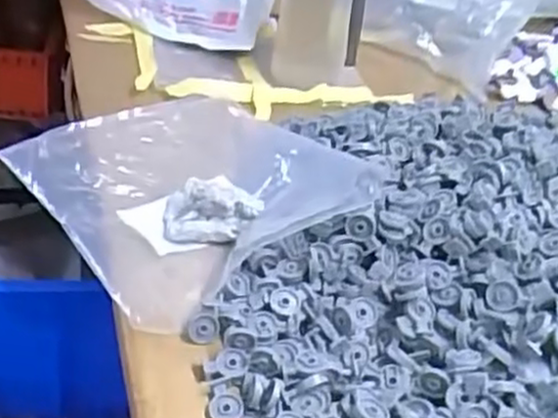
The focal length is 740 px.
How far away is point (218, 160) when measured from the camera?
1.918 ft

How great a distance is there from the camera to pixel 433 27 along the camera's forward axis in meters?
0.814

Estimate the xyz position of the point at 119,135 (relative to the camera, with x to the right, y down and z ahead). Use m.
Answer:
(-0.128, -0.059, 0.593)

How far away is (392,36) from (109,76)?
0.999 feet

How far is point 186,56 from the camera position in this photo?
0.756m

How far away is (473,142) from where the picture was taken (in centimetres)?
58.6

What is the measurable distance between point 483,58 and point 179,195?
0.391 m

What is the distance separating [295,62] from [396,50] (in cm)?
11.7

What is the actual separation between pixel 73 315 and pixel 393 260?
400 millimetres

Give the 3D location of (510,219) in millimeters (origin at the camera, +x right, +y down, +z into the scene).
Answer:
(155, 8, 527)

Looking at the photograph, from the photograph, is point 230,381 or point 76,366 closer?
point 230,381

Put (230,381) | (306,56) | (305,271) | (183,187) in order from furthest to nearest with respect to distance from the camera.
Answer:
(306,56) → (183,187) → (305,271) → (230,381)

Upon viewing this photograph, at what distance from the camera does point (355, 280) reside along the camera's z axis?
19.37 inches

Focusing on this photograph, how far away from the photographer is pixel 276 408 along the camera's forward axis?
1.349ft

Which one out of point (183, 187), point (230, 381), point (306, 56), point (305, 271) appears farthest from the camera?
point (306, 56)

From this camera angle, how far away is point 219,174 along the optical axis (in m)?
0.574

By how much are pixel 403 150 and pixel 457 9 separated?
0.964 feet

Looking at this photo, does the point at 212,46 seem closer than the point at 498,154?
No

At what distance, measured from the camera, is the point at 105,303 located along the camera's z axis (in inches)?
30.01

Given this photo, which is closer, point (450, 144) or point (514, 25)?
point (450, 144)

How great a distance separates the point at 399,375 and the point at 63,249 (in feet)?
3.829

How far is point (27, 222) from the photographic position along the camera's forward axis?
57.71 inches

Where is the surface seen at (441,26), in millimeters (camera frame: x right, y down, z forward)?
(160, -181, 801)
